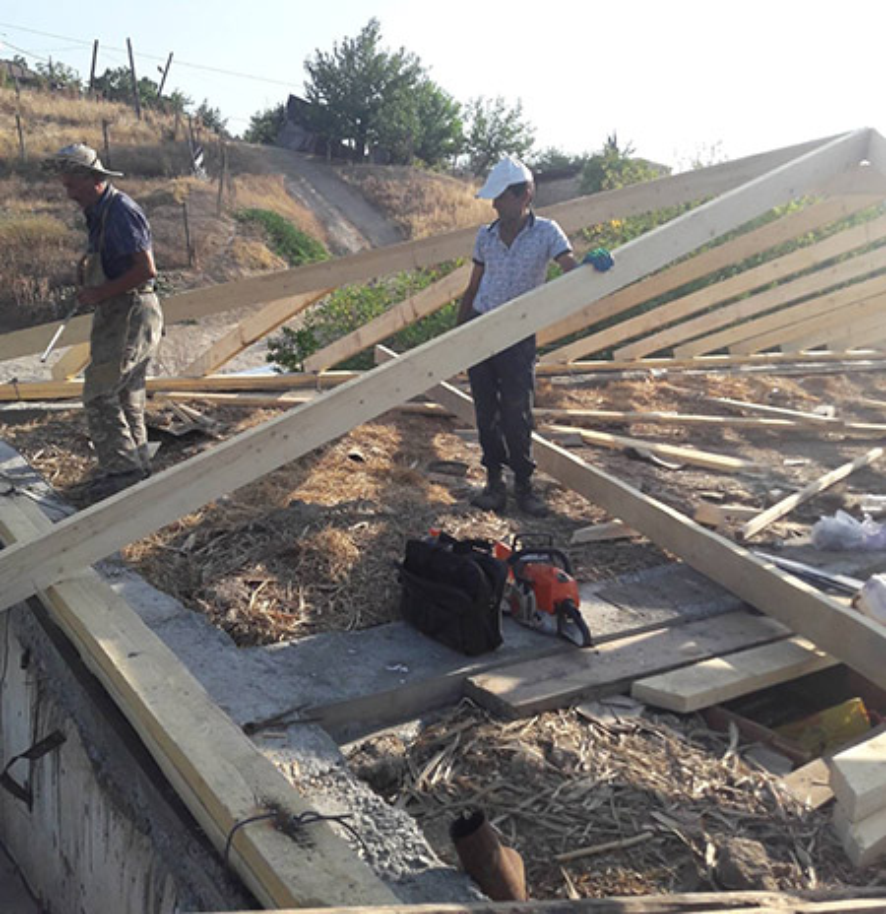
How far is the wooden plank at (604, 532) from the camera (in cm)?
465.2
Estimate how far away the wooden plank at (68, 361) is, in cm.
689.5
